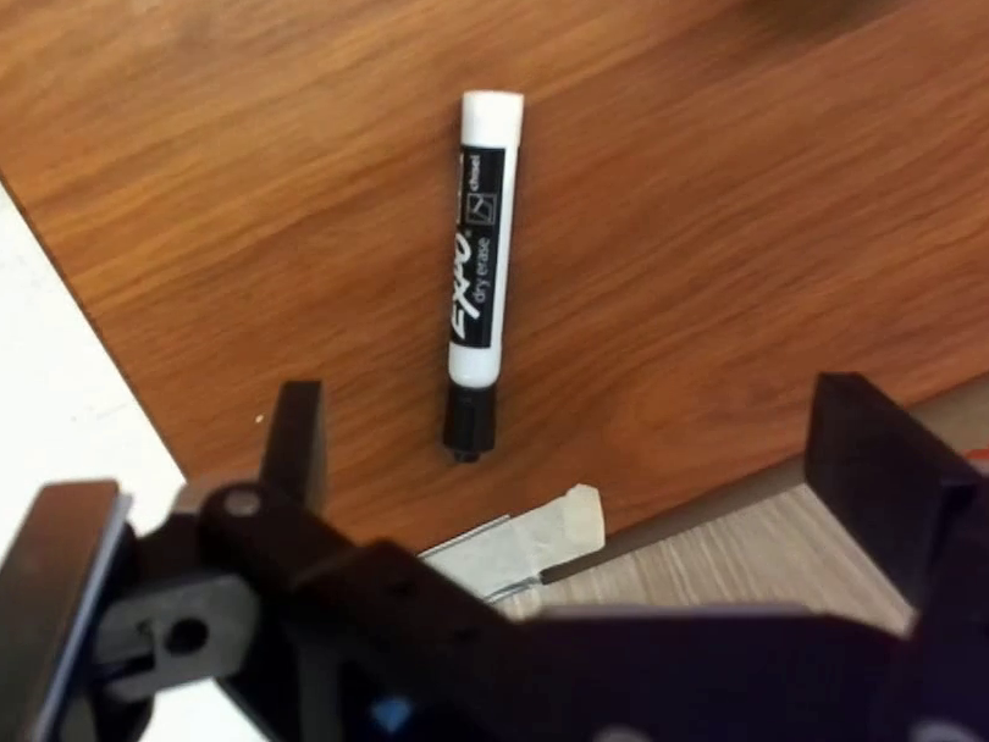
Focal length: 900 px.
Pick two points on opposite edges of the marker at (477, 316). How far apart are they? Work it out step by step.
Physical size ≈ 12.1 cm
Edge pixels: (468, 462), (493, 92)
Size in the image = sqrt((493 - 468)^2 + (462 - 92)^2) = 371 px
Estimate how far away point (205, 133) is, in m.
0.28
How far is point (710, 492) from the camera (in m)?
0.31
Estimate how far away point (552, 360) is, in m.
0.30
